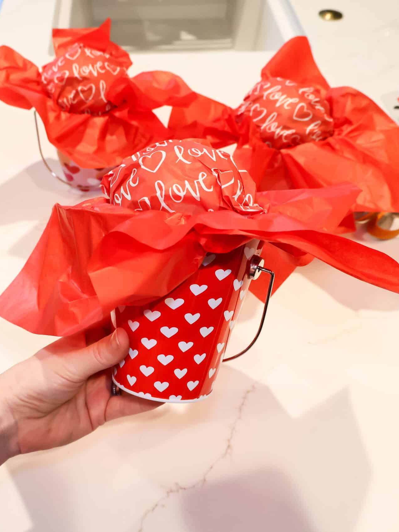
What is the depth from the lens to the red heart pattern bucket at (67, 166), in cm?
65.8
